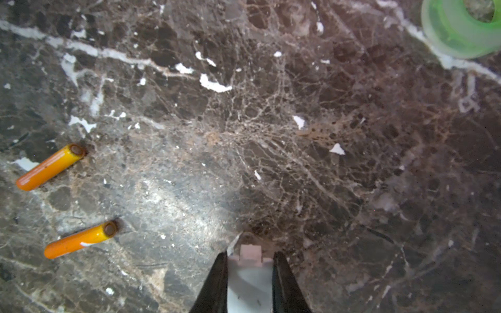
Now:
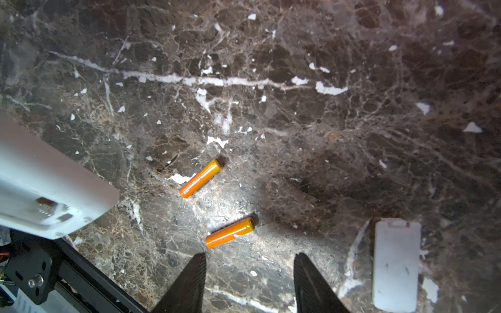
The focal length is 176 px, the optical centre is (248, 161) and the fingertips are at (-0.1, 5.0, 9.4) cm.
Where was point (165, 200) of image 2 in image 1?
[5, 191]
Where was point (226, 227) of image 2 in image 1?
[77, 233]
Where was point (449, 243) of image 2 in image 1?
[309, 263]
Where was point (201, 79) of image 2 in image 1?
[70, 43]
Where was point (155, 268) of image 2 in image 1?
out of view
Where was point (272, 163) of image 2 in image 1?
[145, 160]
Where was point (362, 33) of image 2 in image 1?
[251, 31]
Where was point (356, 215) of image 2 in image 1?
[227, 228]
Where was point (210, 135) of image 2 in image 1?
[74, 115]
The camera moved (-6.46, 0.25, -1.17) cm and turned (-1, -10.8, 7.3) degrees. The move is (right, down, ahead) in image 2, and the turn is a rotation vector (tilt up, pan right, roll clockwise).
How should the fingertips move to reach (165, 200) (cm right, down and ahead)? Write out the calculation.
In image 1: (5, 191)
Lens distortion: small
Corrected for the turn = (5, 191) rotated by (1, 10.8, -7.3) degrees = (87, 205)
Parallax in x = 87 − 165 = -78 px
Pixels from centre = 87 − 248 = -161 px
Depth = (focal length × move right − pixels from centre × move ahead) / parallax = (176 × (-6.46) − (-161) × (-1.17)) / (-78) = (-1136.96 − 188.37) / (-78) = -1325.33 / (-78) = 17.0 cm
Right of the camera ≈ -8.1 cm
Down from the camera ≈ 3.5 cm
From the fingertips = (right, down, depth) − fingertips = (-8.1, 3.5, 17.0) − (-0.1, 5.0, 9.4) = (-8.0, -1.5, 7.6) cm
Between the fingers? no
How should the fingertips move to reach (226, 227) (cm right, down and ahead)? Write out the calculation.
In image 1: (77, 233)
Lens distortion: small
Corrected for the turn = (77, 233) rotated by (1, 10.8, -7.3) degrees = (141, 236)
Parallax in x = 141 − 226 = -85 px
Pixels from centre = 141 − 248 = -107 px
Depth = (focal length × move right − pixels from centre × move ahead) / parallax = (176 × (-6.46) − (-107) × (-1.17)) / (-85) = (-1136.96 − 125.19) / (-85) = -1262.15 / (-85) = 14.8 cm
Right of the camera ≈ -1.8 cm
Down from the camera ≈ 5.2 cm
From the fingertips = (right, down, depth) − fingertips = (-1.8, 5.2, 14.8) − (-0.1, 5.0, 9.4) = (-1.7, 0.2, 5.4) cm
Between the fingers? no
